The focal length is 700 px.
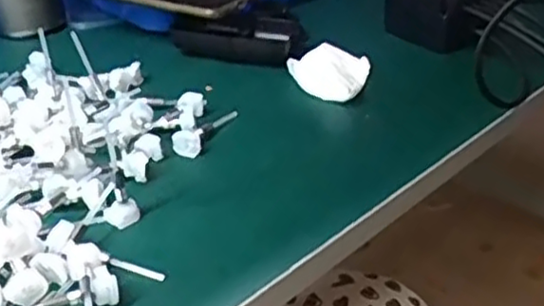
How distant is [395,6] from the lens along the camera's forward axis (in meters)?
0.608

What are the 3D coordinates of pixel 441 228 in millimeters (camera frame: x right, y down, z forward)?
(330, 146, 1332)

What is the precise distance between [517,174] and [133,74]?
0.866 m

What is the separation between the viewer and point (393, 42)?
2.015 feet

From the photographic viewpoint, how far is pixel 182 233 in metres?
0.390

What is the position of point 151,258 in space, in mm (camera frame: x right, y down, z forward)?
(-64, 56, 372)

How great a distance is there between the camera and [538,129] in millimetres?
1086

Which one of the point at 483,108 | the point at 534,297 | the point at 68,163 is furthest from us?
the point at 534,297

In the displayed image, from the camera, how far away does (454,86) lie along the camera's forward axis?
508 mm

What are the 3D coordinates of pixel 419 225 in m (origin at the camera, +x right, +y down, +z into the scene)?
(0.281, 0.139, 1.316)

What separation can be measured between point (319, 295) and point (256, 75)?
0.622 ft

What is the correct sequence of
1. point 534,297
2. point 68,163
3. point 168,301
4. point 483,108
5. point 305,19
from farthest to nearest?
point 534,297, point 305,19, point 483,108, point 68,163, point 168,301

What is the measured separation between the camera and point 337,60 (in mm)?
560

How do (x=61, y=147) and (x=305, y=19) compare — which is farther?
(x=305, y=19)

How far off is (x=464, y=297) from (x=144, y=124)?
0.942 metres

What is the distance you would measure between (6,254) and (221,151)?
170 mm

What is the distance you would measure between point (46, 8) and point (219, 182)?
0.311 m

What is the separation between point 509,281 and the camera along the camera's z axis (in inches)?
50.37

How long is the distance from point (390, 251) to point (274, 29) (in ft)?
2.572

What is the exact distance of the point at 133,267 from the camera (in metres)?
0.367

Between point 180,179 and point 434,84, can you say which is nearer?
point 180,179

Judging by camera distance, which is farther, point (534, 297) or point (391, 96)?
point (534, 297)

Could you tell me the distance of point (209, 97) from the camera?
1.775 ft
